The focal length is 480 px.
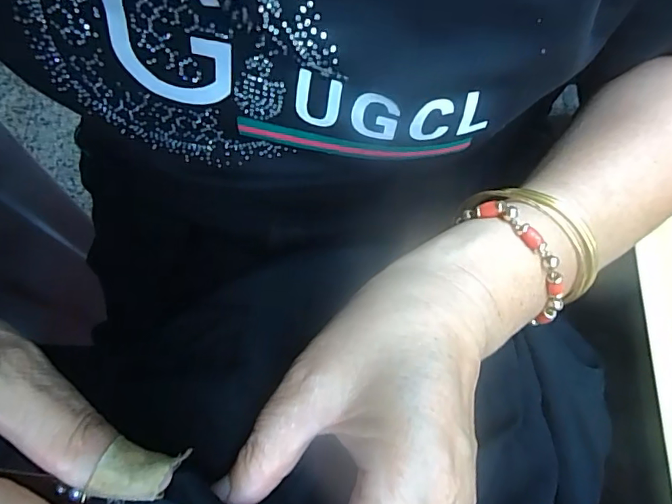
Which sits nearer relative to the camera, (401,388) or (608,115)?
(401,388)

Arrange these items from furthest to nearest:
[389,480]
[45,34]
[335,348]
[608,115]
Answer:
[608,115] → [45,34] → [335,348] → [389,480]

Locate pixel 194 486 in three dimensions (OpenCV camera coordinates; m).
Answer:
(-0.044, 0.073, 0.148)

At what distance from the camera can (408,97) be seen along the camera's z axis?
187mm

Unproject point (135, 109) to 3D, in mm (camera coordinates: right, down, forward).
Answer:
(-87, -61, 212)

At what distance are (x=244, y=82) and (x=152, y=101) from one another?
0.139ft

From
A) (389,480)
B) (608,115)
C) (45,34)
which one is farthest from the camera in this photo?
(608,115)

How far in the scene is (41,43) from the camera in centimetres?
18.9

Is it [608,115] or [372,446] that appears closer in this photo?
[372,446]

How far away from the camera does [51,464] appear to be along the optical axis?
0.13m

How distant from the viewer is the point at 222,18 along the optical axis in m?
0.18

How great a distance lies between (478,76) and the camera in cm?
18.3

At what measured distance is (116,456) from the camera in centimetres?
14.0

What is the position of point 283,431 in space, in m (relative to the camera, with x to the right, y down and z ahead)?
(-0.017, 0.058, 0.154)

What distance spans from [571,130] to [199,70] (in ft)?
0.58

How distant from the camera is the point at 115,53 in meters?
0.19

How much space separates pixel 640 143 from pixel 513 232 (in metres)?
0.08

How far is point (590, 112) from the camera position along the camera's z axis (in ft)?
0.79

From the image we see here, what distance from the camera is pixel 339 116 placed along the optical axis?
7.82 inches

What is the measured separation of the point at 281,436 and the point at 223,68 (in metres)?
0.14

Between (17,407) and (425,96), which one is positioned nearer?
(17,407)

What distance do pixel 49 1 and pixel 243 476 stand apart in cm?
18.0
